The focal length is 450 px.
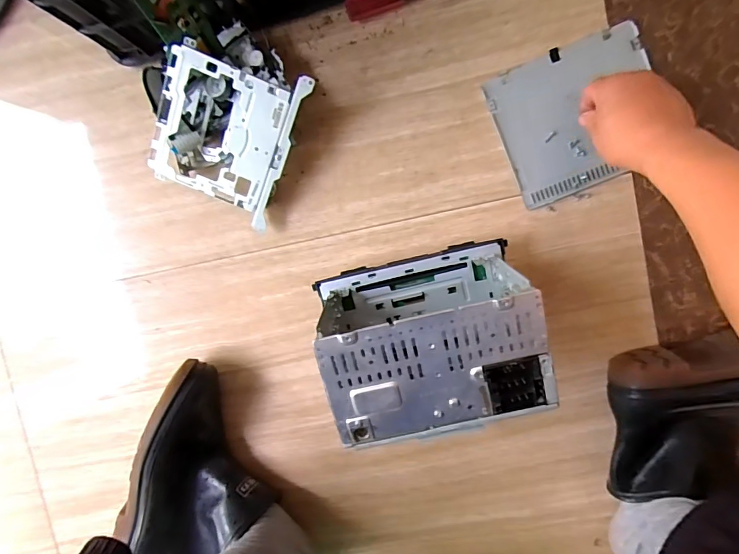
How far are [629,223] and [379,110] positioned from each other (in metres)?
0.317

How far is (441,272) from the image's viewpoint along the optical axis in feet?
1.601

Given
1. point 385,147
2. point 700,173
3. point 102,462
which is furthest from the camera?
point 102,462

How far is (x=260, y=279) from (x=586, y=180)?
402 millimetres

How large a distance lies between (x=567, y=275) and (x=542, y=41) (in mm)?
267

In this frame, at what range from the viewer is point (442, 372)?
0.349 m

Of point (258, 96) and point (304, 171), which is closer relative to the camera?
point (258, 96)

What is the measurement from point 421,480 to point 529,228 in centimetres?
33.6

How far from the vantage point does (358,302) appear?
0.500 meters

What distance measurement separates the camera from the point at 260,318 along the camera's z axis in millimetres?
557

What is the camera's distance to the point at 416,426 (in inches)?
14.19

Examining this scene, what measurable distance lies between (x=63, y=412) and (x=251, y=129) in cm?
52.4

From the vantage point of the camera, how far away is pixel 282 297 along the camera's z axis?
0.550 metres

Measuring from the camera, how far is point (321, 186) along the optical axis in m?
0.533

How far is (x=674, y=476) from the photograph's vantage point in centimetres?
49.0

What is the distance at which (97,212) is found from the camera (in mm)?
855

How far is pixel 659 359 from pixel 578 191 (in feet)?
0.667

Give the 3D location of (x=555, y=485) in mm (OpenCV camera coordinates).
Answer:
(233, 262, 558)

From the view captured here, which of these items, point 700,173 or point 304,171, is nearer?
point 700,173

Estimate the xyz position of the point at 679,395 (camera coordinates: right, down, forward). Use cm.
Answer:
(32.8, 12.6, 47.1)

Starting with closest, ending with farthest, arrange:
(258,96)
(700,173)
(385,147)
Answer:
(700,173) → (258,96) → (385,147)

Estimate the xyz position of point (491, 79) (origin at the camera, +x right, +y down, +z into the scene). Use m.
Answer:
(0.139, -0.226, 0.508)
